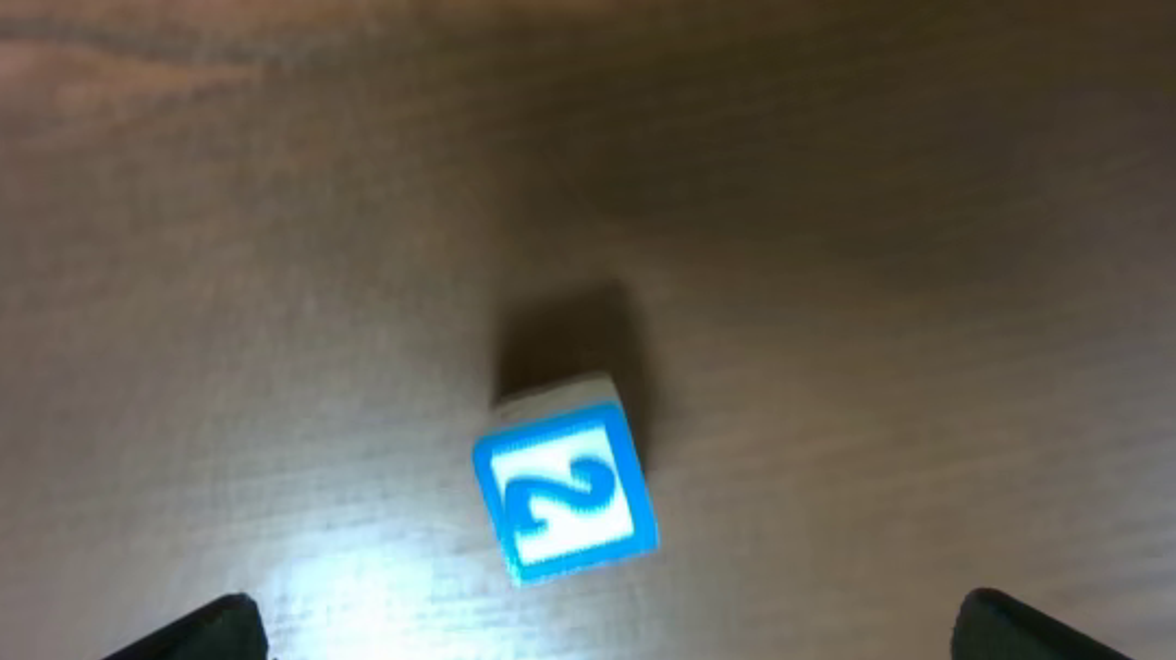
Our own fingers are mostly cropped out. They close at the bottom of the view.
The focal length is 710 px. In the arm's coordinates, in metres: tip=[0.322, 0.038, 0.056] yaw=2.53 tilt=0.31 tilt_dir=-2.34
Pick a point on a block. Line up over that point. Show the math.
Block: pixel (558, 471)
Spot straight below the gripper: (588, 545)
Error right in the picture: about -0.005 m
Error up in the picture: about 0.015 m
Picture right, in the arm's axes = (cos(yaw), sin(yaw)) = (cos(2.53), sin(2.53)) = (-0.819, 0.574)
Picture up, in the arm's axes = (-sin(yaw), cos(yaw)) = (-0.574, -0.819)
Move = error right * picture right + error up * picture up = -0.005 * (-0.819, 0.574) + 0.015 * (-0.574, -0.819) = (-0.005, -0.015) m
New position = tip + move = (0.322, 0.038) + (-0.005, -0.015) = (0.317, 0.023) m
Distance to move = sqrt((-0.005)^2 + (-0.015)^2) = 0.016 m
Already lined up (within 0.02 m)? 0.016 < 0.02, so yes
